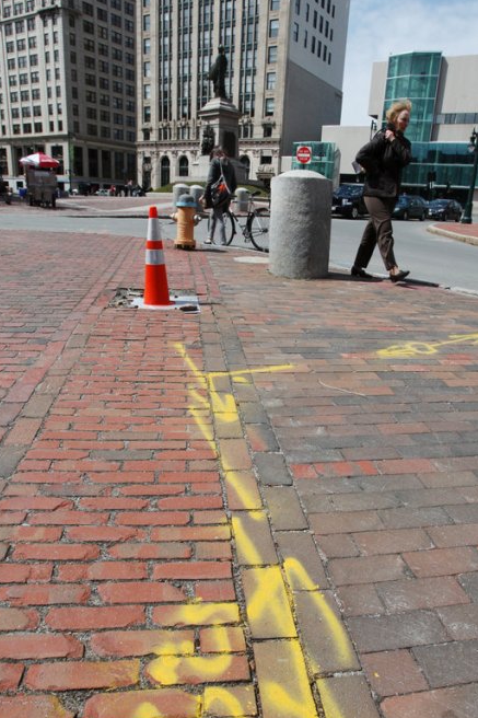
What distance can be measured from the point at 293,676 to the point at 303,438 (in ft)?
5.03

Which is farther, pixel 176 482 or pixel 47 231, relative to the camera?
pixel 47 231

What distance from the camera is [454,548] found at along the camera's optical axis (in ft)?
7.05

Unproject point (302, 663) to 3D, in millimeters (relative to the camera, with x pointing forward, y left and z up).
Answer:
(1610, -182, -871)

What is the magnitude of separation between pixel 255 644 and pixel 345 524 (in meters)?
0.73

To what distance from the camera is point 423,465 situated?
2.78 m

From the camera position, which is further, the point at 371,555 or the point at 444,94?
the point at 444,94

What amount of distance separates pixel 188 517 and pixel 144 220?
19.7m

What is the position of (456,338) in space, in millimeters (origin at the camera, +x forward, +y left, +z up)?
(5093, -1953, 177)

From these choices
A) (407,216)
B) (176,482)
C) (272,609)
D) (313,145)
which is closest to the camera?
(272,609)

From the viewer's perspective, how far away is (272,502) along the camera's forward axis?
2395 mm

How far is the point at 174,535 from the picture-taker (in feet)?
7.11

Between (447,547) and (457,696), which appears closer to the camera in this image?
(457,696)

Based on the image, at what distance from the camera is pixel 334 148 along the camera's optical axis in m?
56.2

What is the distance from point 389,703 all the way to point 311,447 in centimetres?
150

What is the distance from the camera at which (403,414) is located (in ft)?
11.2

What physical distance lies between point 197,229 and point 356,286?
896cm

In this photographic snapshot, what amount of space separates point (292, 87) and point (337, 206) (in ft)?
175

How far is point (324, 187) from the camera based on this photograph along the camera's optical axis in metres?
7.18

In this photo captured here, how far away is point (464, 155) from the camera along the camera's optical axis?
65045 mm

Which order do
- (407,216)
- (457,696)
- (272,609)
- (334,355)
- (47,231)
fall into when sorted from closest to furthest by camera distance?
(457,696) → (272,609) → (334,355) → (47,231) → (407,216)

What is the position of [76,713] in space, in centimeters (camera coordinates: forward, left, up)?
(146, 42, -91)

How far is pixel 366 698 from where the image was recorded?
1.51 meters
